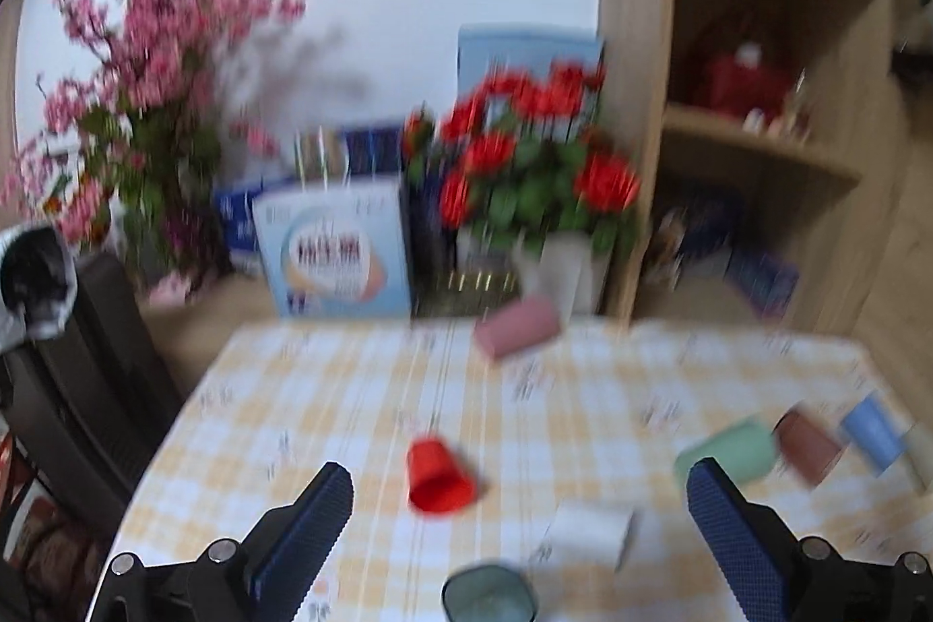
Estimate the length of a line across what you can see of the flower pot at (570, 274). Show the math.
Actual size ≈ 13.9 cm
Opposite edges: (521, 286), (608, 265)
Size in the image = √((608 − 521)² + (286 − 265)²) = 89 px
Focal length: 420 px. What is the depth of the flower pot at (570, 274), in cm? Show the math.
Distance = focal length × actual size / size in the image = 420 × 13.9 / 89 = 65.6 cm
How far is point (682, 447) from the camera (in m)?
0.47
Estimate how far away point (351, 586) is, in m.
0.31
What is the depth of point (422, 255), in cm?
80.6
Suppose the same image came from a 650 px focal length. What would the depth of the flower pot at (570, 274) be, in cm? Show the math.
Distance = focal length × actual size / size in the image = 650 × 13.9 / 89 = 101.5 cm
